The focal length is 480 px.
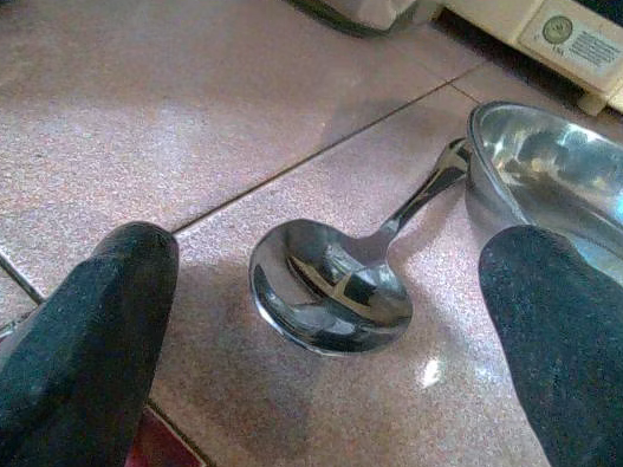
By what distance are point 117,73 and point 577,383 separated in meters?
0.17

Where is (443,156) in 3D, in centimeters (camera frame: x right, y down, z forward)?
(6.1, -3.5, 21.9)

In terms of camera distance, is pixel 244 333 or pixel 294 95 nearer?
pixel 244 333

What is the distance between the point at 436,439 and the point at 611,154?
179mm

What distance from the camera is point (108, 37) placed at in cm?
18.1

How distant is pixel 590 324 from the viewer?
6.8cm

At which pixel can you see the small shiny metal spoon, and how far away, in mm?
[332,287], 124 mm

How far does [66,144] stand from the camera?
132 mm

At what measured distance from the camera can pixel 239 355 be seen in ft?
0.35

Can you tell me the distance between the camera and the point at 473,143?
0.16 meters

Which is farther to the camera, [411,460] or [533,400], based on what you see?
[411,460]

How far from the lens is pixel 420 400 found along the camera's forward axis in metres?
0.12

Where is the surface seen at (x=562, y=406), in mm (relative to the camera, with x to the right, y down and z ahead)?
(37, 26, 72)

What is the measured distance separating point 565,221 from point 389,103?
10.1 centimetres

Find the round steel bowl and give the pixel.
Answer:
(578, 193)

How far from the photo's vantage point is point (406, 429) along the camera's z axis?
0.371ft

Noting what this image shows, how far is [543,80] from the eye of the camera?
401 millimetres

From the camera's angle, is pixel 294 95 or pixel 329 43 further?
pixel 329 43

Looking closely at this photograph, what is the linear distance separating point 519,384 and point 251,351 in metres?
0.06
